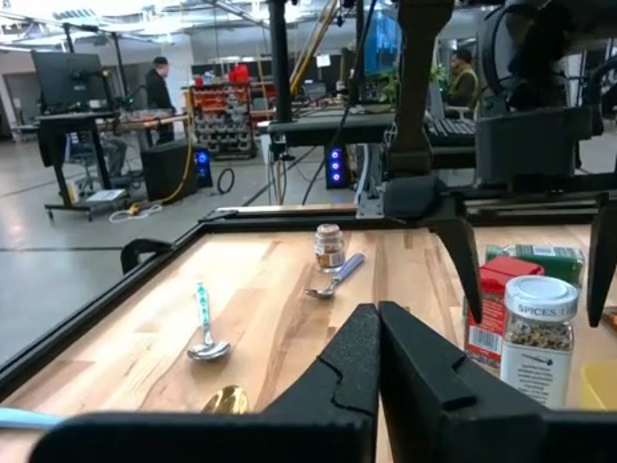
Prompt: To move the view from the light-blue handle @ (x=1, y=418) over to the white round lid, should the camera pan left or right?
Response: right

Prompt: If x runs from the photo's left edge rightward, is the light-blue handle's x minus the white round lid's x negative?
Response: yes

